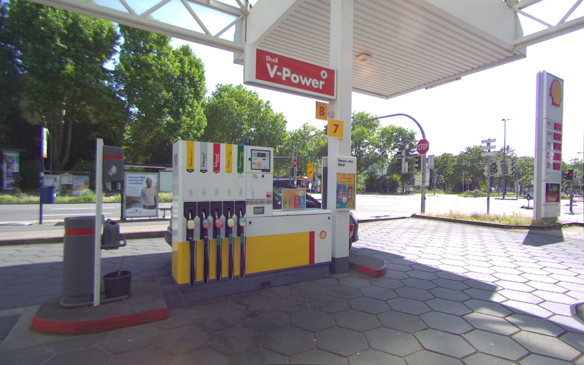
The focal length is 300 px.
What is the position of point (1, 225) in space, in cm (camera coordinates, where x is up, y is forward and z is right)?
(-132, 1015, -991)

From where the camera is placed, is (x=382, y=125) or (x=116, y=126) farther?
(x=382, y=125)

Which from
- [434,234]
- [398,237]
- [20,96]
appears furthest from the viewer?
[20,96]

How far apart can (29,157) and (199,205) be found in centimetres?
4607

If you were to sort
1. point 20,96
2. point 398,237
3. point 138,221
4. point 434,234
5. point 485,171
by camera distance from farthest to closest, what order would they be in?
point 485,171 → point 20,96 → point 138,221 → point 434,234 → point 398,237

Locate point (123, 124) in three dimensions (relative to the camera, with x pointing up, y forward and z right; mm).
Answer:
(7194, 37014, -21144)

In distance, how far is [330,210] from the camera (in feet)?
16.7

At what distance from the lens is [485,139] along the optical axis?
1728 centimetres

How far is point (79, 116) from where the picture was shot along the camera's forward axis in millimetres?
34388

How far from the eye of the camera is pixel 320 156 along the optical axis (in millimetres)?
5295

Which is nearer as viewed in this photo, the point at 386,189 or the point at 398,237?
the point at 398,237

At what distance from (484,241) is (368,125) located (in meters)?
64.6

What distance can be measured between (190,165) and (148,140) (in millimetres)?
40823

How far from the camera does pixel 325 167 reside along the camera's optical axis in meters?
5.17

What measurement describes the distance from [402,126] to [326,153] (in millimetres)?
67651

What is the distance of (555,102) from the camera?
12.8 meters

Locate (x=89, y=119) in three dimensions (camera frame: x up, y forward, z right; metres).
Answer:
(8.51, 40.55, -27.66)

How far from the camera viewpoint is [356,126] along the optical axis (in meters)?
65.7

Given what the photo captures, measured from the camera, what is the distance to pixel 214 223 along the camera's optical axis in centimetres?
370

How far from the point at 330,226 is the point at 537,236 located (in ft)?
25.2

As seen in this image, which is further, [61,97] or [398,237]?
[61,97]

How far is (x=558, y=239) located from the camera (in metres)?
8.53

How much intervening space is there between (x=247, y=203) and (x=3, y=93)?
129ft
